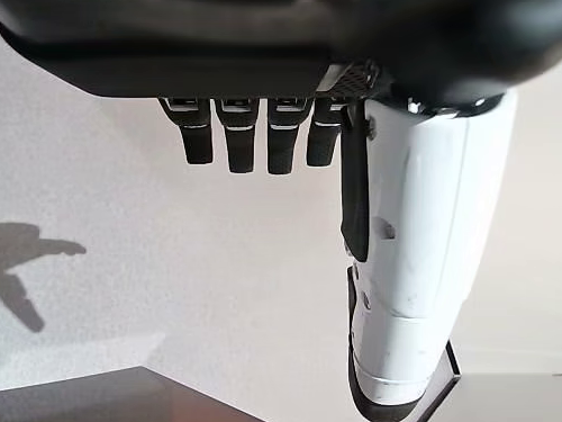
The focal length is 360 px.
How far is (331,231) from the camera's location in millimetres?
1236

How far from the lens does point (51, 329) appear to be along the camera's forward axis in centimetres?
58.2

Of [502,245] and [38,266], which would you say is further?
[502,245]

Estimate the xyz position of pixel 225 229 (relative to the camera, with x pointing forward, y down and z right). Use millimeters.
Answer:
(908, 46, -141)

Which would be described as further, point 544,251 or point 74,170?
point 544,251

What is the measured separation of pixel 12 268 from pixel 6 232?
0.194 ft

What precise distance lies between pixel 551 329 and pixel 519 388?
0.820ft

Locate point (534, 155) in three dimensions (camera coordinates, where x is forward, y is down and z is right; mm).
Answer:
(1310, -195, 888)

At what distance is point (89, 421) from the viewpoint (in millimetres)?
425

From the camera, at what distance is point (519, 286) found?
144.0 centimetres

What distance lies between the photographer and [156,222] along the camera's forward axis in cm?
77.4

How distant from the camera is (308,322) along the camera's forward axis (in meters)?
1.04

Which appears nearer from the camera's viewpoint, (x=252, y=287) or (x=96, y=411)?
(x=96, y=411)

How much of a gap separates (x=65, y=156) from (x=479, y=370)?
173.3 cm

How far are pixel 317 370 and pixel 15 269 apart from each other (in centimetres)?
76.7

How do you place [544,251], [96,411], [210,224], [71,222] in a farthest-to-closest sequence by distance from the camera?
[544,251]
[210,224]
[71,222]
[96,411]

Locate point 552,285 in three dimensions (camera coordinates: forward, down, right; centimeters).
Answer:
(138.0, 26.9, 98.6)

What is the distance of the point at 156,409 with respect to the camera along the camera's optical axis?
0.47m

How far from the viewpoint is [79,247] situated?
64.6cm

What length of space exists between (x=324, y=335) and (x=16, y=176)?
858 millimetres

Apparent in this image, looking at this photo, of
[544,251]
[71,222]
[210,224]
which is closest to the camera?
[71,222]

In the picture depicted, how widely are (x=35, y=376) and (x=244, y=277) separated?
46.8 centimetres

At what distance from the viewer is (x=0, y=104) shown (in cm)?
60.7
